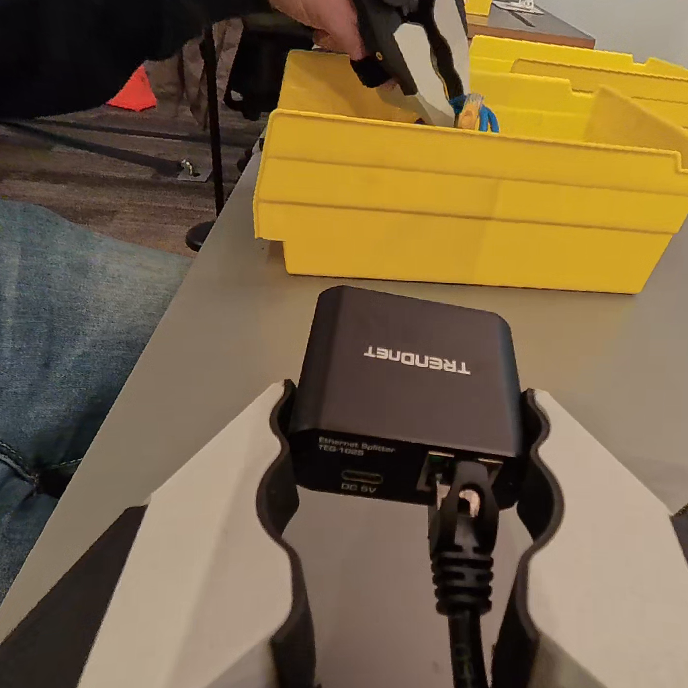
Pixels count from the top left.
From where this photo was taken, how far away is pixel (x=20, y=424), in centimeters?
32.0 centimeters
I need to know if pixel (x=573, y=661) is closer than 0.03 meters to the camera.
no
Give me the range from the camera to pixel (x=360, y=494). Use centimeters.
11.9 centimeters
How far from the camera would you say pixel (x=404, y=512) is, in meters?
0.222 meters
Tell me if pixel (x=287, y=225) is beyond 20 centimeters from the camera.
yes
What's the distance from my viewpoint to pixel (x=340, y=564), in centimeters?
20.0 centimeters
